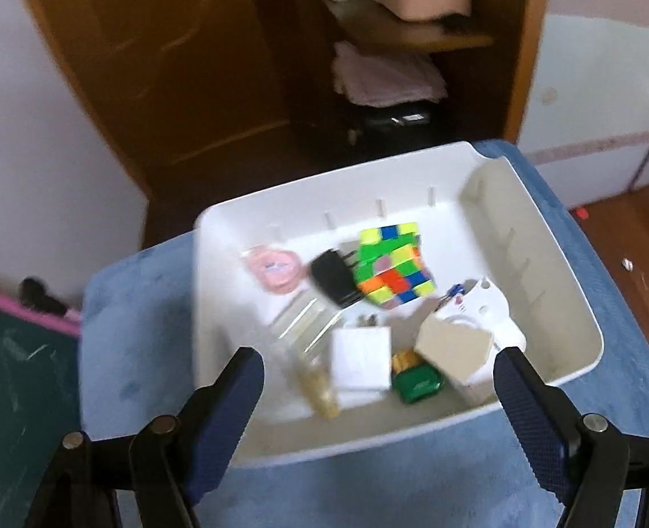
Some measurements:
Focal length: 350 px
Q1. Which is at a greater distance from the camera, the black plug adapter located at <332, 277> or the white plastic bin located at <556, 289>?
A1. the black plug adapter

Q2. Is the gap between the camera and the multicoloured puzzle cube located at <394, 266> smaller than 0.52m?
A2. yes

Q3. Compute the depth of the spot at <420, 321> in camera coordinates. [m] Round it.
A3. 0.32m

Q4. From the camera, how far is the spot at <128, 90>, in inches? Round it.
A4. 39in

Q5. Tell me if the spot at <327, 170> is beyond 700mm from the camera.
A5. yes

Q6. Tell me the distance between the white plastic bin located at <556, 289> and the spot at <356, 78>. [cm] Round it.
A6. 82cm

